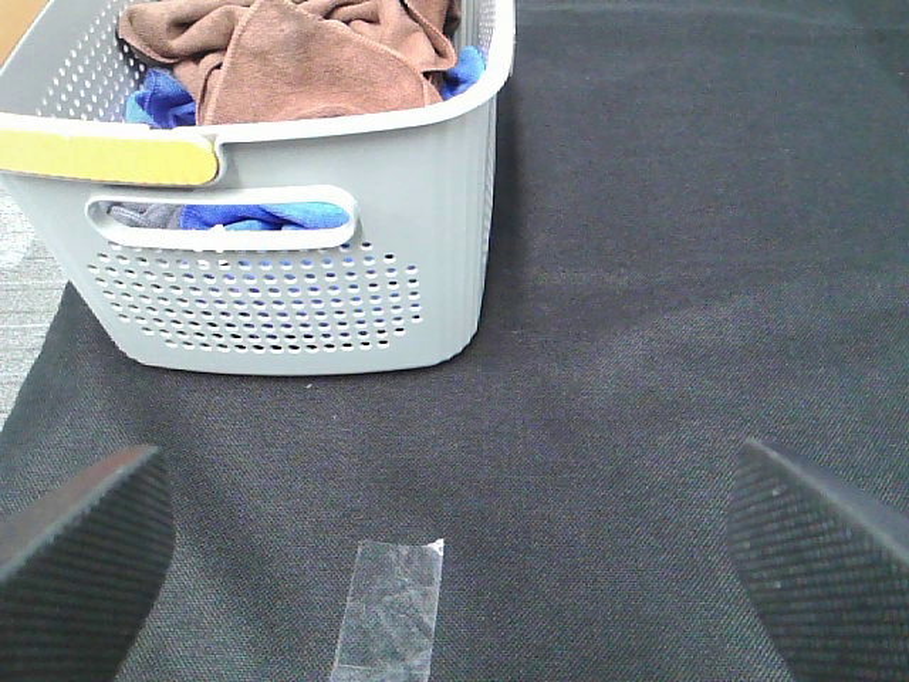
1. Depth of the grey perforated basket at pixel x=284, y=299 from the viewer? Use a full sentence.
Measured from the camera, the grey perforated basket is 0.364 m away.
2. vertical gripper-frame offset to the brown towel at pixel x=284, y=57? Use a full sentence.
Relative to where the jaws point in the wrist view, the brown towel is 0.063 m up.
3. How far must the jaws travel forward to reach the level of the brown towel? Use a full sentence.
The forward distance from the fingertips along the approach axis to the brown towel is 0.380 m.
